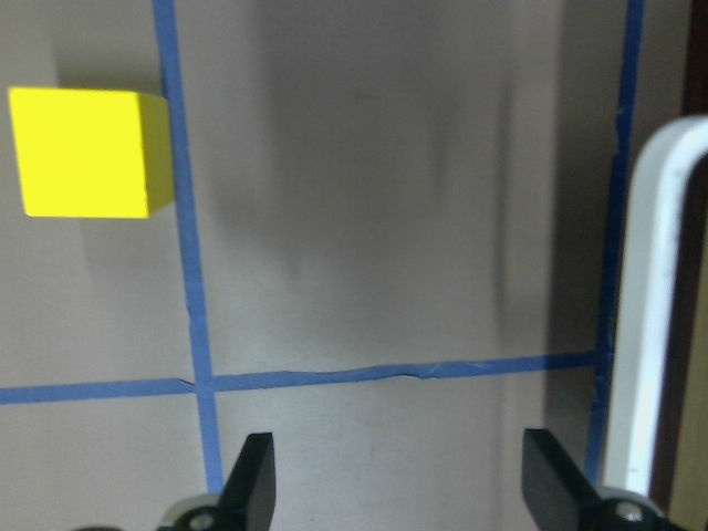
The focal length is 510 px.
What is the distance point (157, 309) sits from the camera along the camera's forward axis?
0.917 ft

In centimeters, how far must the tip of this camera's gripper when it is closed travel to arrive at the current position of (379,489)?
18.5

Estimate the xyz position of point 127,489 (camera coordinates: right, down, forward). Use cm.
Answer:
(-13.6, 13.2, 30.4)

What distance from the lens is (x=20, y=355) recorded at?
0.28 m

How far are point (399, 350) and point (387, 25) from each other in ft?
0.58

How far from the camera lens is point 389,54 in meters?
0.26

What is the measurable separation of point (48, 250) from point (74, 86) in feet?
0.28

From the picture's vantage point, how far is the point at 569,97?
0.28 metres

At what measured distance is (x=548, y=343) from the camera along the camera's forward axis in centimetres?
31.5

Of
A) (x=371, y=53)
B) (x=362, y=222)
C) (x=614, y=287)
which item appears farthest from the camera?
(x=614, y=287)

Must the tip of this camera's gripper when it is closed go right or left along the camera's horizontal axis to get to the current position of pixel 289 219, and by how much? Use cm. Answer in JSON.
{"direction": "left", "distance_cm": 4.9}

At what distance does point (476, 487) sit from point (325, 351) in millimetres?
139

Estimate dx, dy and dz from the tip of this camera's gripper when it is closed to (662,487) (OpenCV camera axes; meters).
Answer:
(0.107, 0.028, 0.039)

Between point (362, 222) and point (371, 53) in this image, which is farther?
point (362, 222)

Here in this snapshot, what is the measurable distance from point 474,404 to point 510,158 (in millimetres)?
150

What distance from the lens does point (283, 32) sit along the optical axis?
253 mm

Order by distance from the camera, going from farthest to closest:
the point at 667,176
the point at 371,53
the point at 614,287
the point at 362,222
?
1. the point at 614,287
2. the point at 362,222
3. the point at 371,53
4. the point at 667,176

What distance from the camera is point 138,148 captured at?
0.695 feet

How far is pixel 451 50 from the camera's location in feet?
0.87

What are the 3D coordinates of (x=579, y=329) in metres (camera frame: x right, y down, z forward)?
(0.136, 0.038, 0.315)

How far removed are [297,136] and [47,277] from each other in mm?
150

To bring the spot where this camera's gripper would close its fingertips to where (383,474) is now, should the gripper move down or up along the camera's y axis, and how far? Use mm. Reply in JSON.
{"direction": "down", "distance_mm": 72}

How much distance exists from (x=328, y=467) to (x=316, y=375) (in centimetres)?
6.3

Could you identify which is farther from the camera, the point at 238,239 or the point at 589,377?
the point at 589,377

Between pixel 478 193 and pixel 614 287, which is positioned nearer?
pixel 478 193

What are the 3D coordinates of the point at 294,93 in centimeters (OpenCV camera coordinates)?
(-3.2, -8.8, 26.0)

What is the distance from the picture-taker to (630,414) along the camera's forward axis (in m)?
0.15
